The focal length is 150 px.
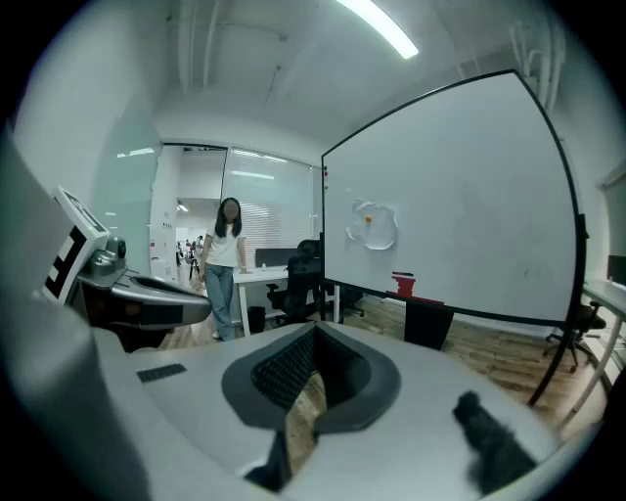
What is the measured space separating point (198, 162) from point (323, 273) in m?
2.40

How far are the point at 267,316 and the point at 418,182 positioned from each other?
86.79 inches

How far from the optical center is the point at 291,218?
7.231 feet

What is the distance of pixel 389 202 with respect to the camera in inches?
23.82

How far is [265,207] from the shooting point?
1968 millimetres

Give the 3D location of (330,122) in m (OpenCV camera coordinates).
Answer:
(0.322, -2.690, 2.543)

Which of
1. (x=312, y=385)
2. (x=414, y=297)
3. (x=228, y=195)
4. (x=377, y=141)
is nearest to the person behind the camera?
(x=414, y=297)

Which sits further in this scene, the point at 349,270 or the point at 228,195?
the point at 228,195

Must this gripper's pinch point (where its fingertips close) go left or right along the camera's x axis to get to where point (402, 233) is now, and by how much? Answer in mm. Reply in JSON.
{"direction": "right", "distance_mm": 373}

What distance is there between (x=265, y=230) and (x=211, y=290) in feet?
3.34

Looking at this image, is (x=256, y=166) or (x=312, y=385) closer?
(x=312, y=385)

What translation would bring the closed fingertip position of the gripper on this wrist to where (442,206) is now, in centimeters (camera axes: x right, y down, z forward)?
(47.0, -21.1, 32.1)

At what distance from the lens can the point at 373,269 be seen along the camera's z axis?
68.9 centimetres

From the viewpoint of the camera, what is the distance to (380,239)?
65.1 cm

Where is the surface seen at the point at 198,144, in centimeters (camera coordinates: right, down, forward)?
(-158.6, -144.4, 144.0)

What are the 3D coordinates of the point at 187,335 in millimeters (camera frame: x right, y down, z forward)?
(-1625, 1081, 1384)

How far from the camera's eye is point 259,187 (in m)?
1.91

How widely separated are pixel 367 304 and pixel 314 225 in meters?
1.74

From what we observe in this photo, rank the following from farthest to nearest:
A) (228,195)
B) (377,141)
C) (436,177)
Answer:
(228,195)
(377,141)
(436,177)

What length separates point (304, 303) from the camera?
149.5cm

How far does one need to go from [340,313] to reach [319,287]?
0.75 metres

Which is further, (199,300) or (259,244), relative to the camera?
(259,244)

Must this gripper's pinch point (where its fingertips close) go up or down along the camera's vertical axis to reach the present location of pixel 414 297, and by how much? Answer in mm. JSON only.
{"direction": "down", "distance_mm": 140}

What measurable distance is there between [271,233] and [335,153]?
1.43m

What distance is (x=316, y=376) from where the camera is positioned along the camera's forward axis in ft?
3.32

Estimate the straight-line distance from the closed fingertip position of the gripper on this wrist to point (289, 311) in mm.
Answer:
1489

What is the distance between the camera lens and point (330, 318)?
2161 millimetres
